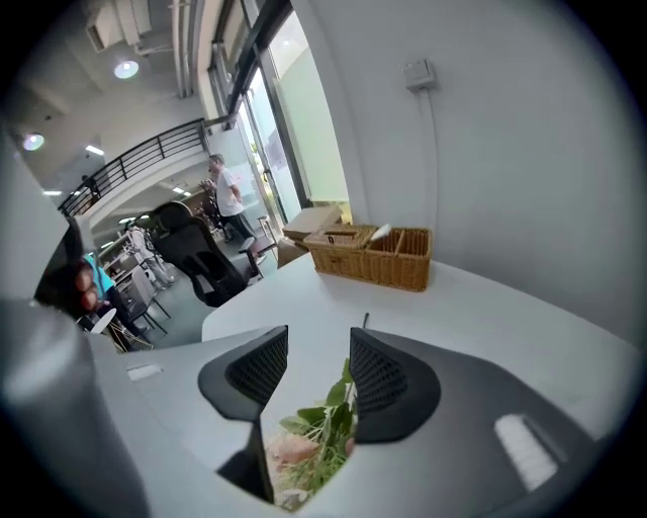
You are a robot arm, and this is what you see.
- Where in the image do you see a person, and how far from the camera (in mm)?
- (226, 192), 1789mm
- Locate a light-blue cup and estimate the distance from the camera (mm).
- No light-blue cup in view, so I can't say.
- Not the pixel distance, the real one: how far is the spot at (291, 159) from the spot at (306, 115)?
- 467mm
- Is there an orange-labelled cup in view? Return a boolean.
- false
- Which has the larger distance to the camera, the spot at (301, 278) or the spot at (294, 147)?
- the spot at (294, 147)
